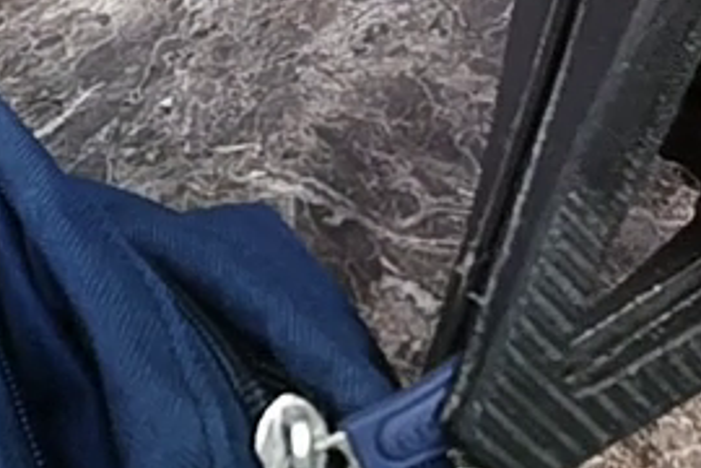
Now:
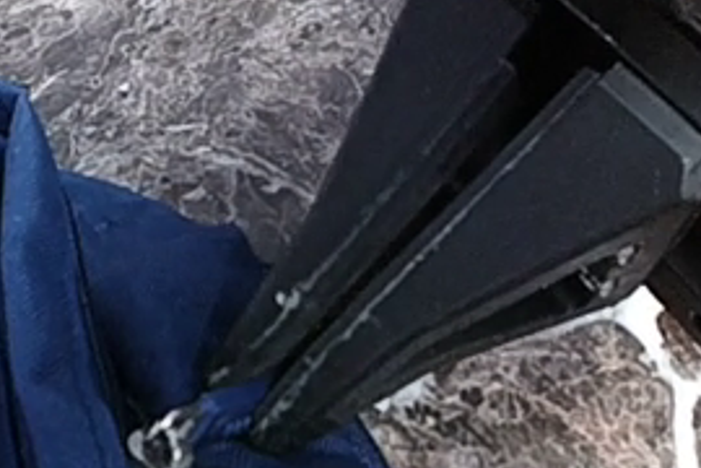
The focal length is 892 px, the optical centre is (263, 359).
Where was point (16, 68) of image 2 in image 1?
[48, 82]
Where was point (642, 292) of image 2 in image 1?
out of view
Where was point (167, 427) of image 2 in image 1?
moved
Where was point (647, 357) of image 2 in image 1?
out of view
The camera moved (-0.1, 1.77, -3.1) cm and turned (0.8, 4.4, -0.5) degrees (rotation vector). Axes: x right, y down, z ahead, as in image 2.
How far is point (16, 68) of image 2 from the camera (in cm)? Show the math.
Match in image 1: (48, 82)
Lens distortion: too large to triangulate
Estimated depth ≈ 30.2 cm
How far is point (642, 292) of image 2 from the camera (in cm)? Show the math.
Match in image 1: out of view, so can't triangulate
Estimated depth ≈ 22.5 cm
